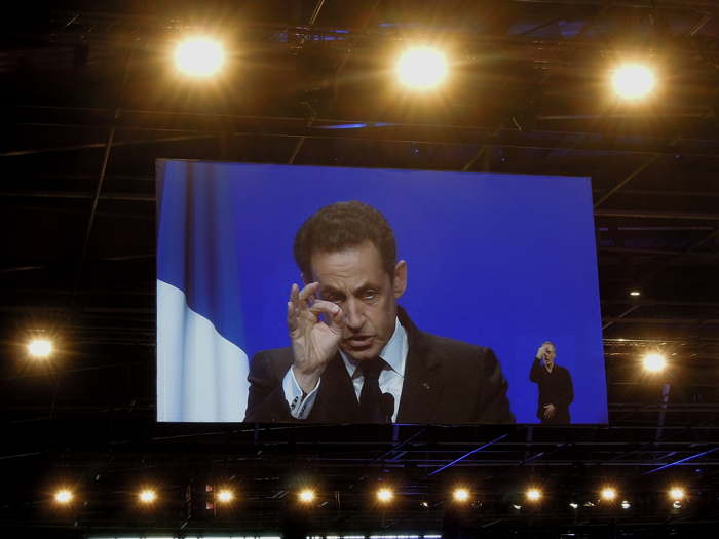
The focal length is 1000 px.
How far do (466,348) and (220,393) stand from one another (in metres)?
2.11

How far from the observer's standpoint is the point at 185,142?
1055 centimetres

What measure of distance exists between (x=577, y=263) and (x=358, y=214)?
2.03 meters

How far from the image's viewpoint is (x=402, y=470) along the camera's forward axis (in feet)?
78.9

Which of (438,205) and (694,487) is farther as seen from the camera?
(694,487)

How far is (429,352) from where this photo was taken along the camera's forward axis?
27.6 ft

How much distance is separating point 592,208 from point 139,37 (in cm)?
427

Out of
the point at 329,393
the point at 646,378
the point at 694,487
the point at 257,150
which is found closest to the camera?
the point at 329,393

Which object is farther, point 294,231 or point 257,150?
point 257,150

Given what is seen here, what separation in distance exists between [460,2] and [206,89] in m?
2.44

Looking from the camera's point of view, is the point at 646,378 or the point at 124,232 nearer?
the point at 124,232

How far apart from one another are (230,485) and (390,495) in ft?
13.4

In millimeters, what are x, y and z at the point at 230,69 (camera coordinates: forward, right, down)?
(8969, -1162, -1805)

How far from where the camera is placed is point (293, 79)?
9023 millimetres

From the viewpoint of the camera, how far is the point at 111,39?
8.30 metres

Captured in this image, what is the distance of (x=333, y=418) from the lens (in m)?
8.09

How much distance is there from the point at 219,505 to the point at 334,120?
1705 centimetres

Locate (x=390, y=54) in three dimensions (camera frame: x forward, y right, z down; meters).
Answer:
(8.81, 0.28, -1.90)

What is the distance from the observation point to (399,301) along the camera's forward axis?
8.51 meters

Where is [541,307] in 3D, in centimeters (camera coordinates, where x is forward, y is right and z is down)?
(877, 161, 33)

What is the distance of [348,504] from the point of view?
2817 centimetres

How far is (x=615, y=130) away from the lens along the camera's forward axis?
32.9 ft

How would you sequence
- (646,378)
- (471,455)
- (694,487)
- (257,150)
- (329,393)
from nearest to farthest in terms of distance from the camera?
(329,393), (257,150), (646,378), (471,455), (694,487)
